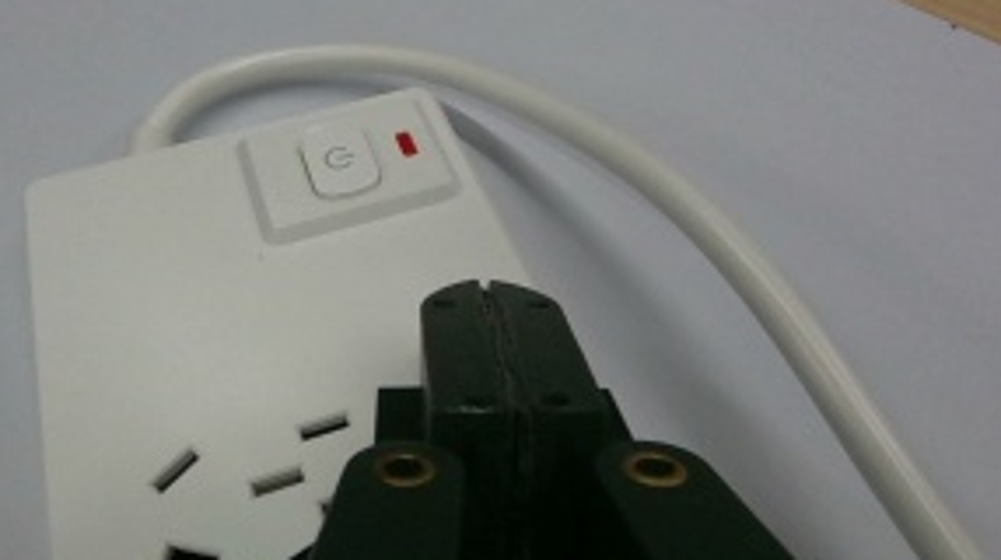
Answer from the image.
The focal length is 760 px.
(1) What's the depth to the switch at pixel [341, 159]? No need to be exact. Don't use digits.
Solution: Fifteen centimetres.
